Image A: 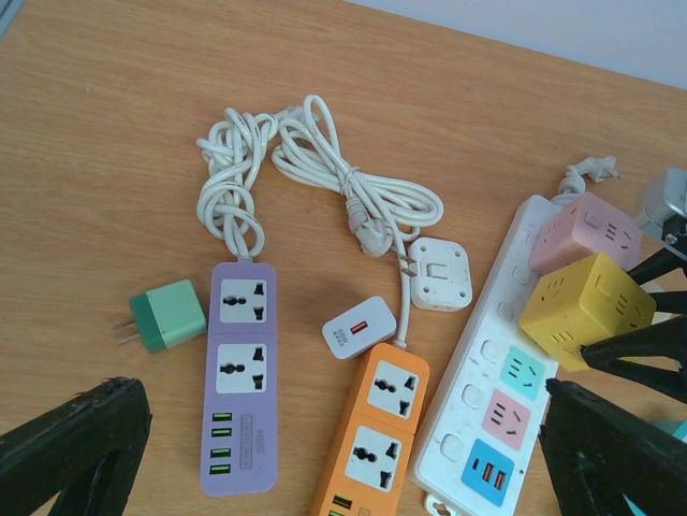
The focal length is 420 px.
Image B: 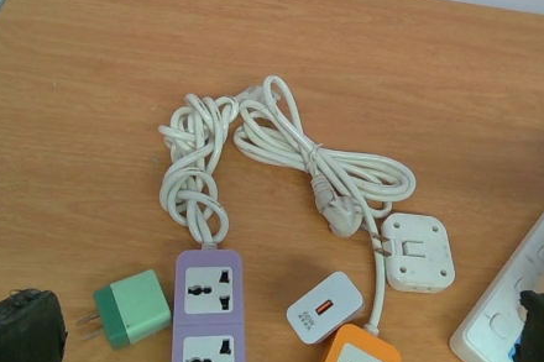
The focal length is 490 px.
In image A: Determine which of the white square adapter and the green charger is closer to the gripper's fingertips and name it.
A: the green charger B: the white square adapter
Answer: B
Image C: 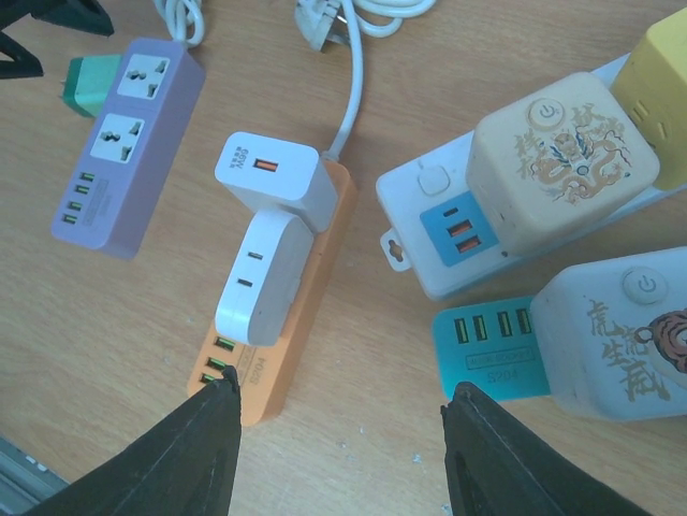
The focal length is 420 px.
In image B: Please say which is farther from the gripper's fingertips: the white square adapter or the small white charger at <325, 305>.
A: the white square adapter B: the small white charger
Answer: A
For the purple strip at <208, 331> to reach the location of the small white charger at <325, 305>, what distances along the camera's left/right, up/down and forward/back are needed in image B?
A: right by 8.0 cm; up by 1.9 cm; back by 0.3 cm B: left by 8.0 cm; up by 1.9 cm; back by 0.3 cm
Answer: A
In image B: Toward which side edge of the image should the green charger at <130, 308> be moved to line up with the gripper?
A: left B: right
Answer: B
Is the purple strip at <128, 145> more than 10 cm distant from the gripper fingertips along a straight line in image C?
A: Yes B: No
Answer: A
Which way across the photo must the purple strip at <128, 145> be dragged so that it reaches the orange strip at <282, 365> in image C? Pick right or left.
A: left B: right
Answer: B
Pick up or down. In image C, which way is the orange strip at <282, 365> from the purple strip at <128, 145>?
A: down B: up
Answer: A
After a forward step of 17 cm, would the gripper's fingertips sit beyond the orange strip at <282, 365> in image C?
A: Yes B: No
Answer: A
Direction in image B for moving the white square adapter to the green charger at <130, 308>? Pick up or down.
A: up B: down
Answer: B
